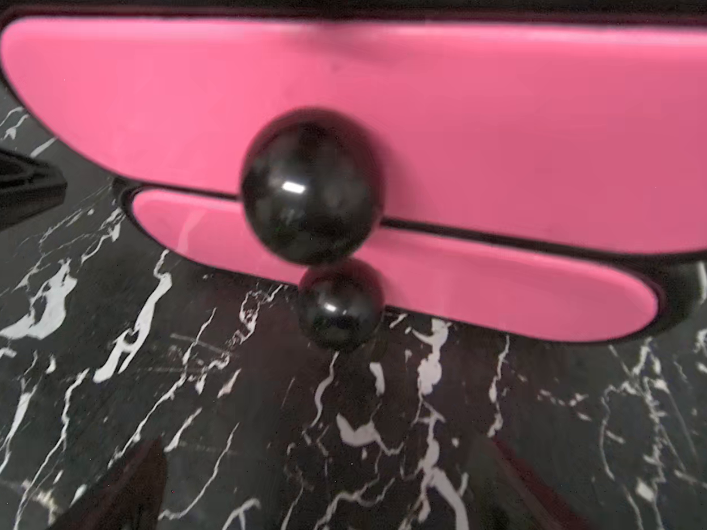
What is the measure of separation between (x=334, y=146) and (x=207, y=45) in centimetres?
3.0

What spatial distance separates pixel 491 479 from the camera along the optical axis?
10.1cm

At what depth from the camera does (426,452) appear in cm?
14.1

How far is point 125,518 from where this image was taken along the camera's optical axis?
0.073m

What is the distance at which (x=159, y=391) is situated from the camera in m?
0.154

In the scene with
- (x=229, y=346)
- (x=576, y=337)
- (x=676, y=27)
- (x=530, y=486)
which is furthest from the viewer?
(x=229, y=346)

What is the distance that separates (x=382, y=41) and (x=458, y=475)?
0.130 metres

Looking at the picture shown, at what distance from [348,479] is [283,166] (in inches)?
4.39

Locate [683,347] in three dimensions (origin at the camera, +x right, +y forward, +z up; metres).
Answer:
(0.119, 0.153, -0.027)

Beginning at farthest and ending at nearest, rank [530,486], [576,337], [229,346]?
[229,346], [576,337], [530,486]

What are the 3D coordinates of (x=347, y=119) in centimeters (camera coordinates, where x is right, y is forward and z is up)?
(-0.1, 7.4, 2.7)

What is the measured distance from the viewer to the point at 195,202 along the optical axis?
0.116 metres

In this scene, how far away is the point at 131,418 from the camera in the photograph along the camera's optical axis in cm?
15.0

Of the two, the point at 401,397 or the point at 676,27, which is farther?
the point at 401,397

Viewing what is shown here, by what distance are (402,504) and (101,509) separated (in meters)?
0.097

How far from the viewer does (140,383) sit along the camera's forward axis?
0.156 m

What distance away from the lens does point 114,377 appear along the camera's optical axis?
0.518 ft

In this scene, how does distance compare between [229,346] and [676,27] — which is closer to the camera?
[676,27]

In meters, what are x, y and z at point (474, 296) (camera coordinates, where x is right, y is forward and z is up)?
(0.038, 0.127, -0.009)

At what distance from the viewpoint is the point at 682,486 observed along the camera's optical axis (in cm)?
13.4

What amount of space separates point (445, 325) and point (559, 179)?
9.2 cm

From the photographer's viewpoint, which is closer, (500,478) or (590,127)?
(590,127)

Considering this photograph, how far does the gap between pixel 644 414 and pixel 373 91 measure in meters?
0.143
